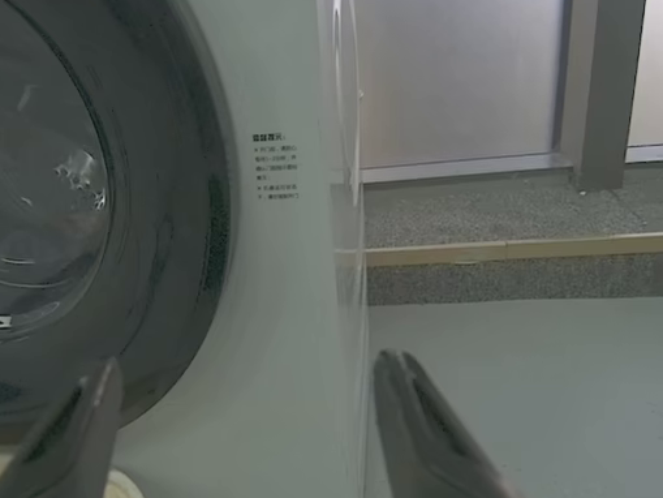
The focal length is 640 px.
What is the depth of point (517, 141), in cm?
137.5
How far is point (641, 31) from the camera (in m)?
1.15
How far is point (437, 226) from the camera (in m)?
1.24
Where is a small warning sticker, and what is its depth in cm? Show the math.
Pixel: (270, 150)
Endpoints: (273, 132), (277, 199)
Size in pixels = sqrt((277 - 273)**2 + (199 - 132)**2) = 67 px
True size ~ 4.8 cm
Distance = focal length * true size / size in pixels = 640 * 4.8 / 67 = 45.9 cm
